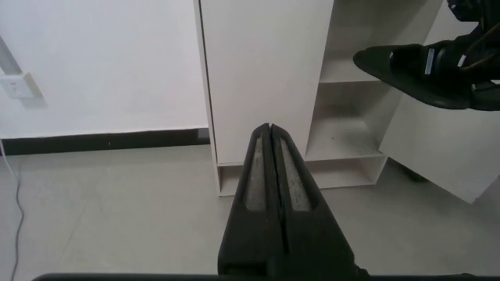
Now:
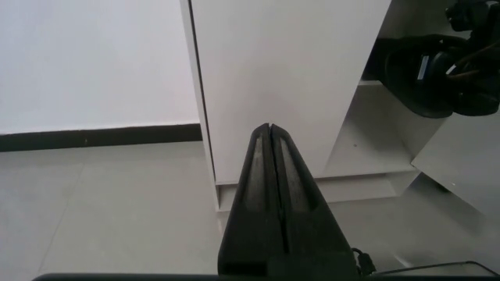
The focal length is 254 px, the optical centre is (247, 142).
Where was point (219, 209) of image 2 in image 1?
[221, 193]
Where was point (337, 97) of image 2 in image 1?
[306, 88]
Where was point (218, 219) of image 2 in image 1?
[219, 204]
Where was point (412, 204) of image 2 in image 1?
[385, 190]
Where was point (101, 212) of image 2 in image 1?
[122, 198]
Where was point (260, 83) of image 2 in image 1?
[250, 76]
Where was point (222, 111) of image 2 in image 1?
[224, 97]
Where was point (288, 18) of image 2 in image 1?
[266, 30]
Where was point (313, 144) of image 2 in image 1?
[293, 128]
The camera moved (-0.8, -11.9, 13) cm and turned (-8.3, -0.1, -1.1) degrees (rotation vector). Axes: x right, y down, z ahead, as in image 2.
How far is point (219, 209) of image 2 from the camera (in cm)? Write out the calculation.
Match in image 1: (221, 193)
Lens distortion: small
With the camera's turn undone = (221, 193) rotated by (8.3, 0.1, 1.1) degrees = (221, 155)
Parallax in y = 155 - 209 = -54 px
Pixels from centre = 155 - 142 = 13 px
Depth = (focal length × move down - pixels from centre × move ahead) / parallax = (254 × (-11.9) - 13 × 13) / (-54) = (-3022.6 - 169) / (-54) = -3191.6 / (-54) = 59.1 cm
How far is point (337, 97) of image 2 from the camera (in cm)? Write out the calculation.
Match in image 1: (306, 88)
Lens distortion: small
With the camera's turn undone = (306, 88) rotated by (8.3, 0.1, 1.1) degrees = (310, 49)
Parallax in y = 49 - 97 = -48 px
Pixels from centre = 49 - 142 = -93 px
Depth = (focal length × move down - pixels from centre × move ahead) / parallax = (254 × (-11.9) - (-93) × 13) / (-48) = (-3022.6 - (-1209)) / (-48) = -1813.6 / (-48) = 37.8 cm
